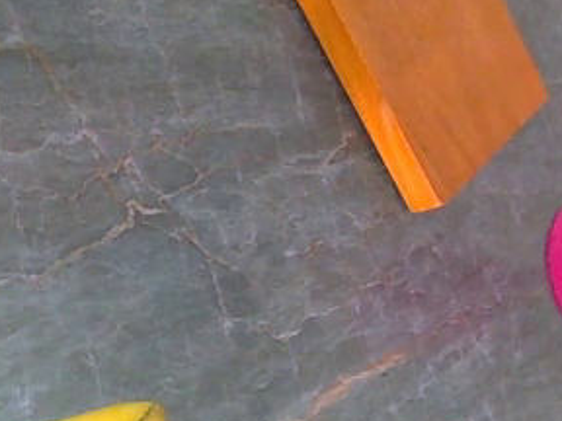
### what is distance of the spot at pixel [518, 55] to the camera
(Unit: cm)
The camera is 38.9 centimeters from the spot at pixel [518, 55].

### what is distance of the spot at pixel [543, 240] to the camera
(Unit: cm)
The camera is 41.0 centimeters from the spot at pixel [543, 240].

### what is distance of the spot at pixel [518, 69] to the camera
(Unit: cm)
The camera is 38.7 centimeters from the spot at pixel [518, 69].

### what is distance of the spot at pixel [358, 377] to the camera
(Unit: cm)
The camera is 31.4 centimeters from the spot at pixel [358, 377].

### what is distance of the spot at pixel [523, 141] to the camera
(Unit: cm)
The camera is 41.5 centimeters from the spot at pixel [523, 141].

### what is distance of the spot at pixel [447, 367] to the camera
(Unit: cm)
The camera is 34.6 centimeters from the spot at pixel [447, 367].

